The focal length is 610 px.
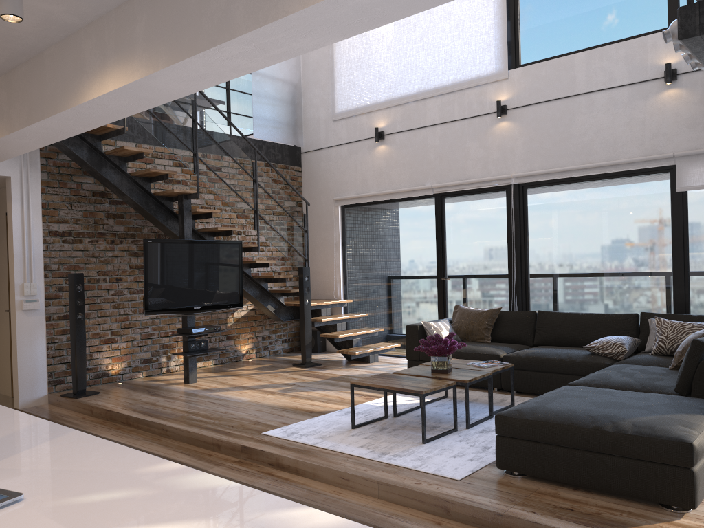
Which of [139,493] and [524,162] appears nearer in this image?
[139,493]

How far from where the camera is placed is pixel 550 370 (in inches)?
206

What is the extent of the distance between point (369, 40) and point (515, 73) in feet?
7.23

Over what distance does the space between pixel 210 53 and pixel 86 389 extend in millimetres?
4563

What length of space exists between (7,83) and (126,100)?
1421 millimetres

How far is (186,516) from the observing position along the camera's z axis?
118 cm

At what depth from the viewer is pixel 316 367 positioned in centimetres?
727

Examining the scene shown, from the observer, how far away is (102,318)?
21.5 feet

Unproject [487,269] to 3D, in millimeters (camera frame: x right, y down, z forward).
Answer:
(1564, -41, 7056)

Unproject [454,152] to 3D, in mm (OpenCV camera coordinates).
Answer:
(1214, -1430, 7198)

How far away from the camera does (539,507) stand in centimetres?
293

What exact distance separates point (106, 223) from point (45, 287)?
0.94 meters

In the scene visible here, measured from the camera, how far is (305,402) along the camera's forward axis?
5381 millimetres

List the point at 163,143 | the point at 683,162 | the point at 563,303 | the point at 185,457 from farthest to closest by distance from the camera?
the point at 563,303
the point at 163,143
the point at 683,162
the point at 185,457

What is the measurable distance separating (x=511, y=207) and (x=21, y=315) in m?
5.16

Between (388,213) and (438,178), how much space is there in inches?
35.7

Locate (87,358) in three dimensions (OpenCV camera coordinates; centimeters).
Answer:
(-279, 90, 643)

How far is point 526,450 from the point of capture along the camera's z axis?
3.28 m

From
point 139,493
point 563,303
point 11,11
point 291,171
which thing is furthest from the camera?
point 291,171

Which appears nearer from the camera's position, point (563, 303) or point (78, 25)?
point (78, 25)

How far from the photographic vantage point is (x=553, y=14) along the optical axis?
6443mm

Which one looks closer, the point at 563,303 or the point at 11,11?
the point at 11,11

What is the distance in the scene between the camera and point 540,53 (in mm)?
6549
